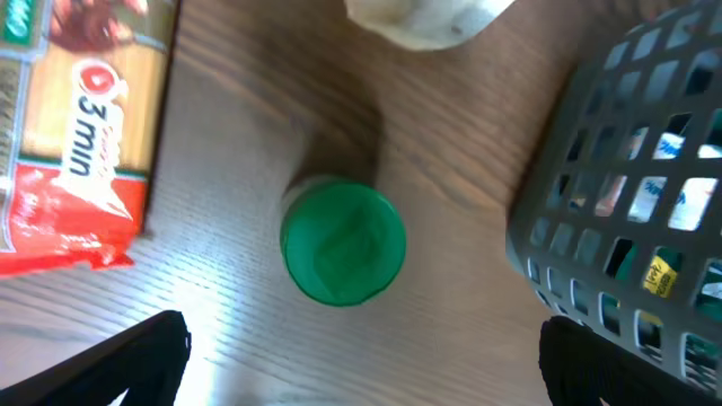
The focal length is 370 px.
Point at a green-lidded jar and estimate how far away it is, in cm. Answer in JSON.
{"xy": [342, 227], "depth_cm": 18.8}
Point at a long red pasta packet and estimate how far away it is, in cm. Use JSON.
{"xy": [84, 46], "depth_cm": 19.4}
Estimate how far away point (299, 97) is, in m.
0.255
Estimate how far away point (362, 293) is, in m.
0.197
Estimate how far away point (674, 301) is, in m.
0.164
